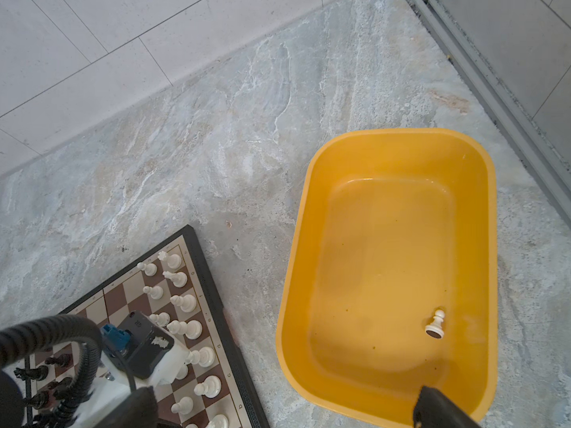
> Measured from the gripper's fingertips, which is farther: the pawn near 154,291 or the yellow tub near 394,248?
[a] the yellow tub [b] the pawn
b
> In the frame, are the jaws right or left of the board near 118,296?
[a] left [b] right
b
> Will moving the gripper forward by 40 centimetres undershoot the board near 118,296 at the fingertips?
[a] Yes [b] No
b
